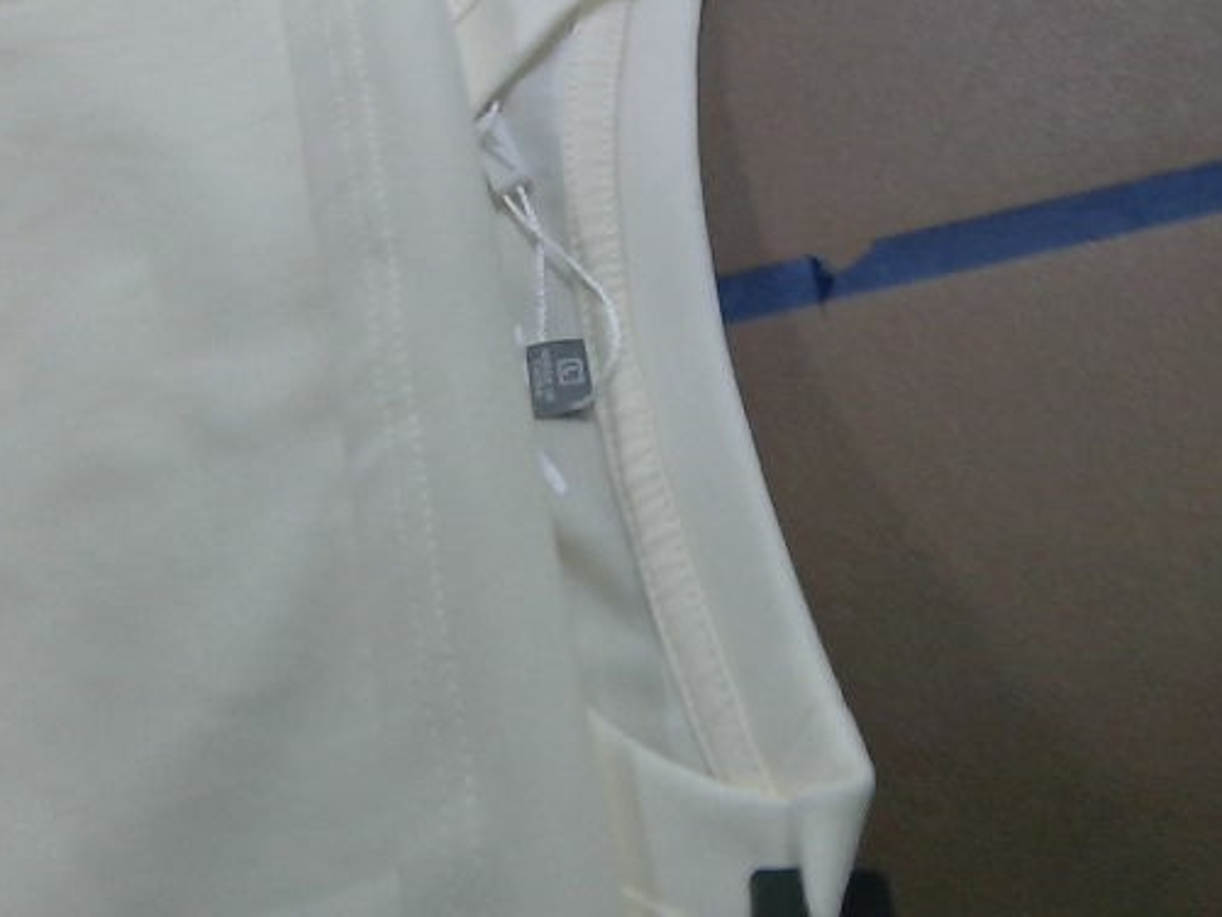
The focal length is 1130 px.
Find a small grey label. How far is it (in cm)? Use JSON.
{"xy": [554, 381], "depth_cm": 20.5}
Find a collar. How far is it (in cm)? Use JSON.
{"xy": [650, 454], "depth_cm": 19.4}
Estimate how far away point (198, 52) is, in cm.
24.2
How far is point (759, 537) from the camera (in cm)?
18.7
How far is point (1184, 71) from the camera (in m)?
0.21
